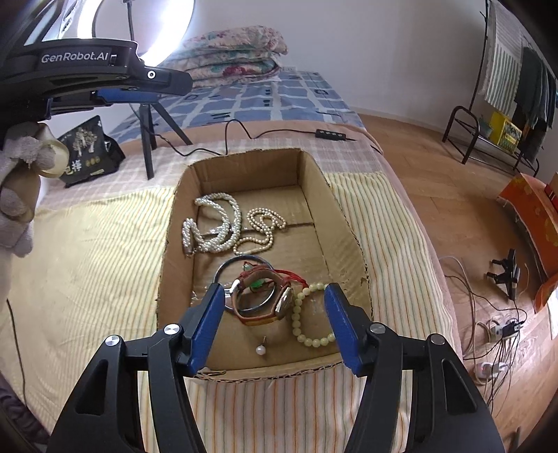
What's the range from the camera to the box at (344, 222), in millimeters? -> 202 millimeters
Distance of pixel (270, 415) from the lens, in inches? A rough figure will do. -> 6 inches
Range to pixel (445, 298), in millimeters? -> 210 millimeters
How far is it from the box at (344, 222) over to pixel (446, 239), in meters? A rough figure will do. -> 0.77 meters
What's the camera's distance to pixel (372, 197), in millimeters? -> 301 millimeters
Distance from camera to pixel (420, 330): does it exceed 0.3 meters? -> Nope
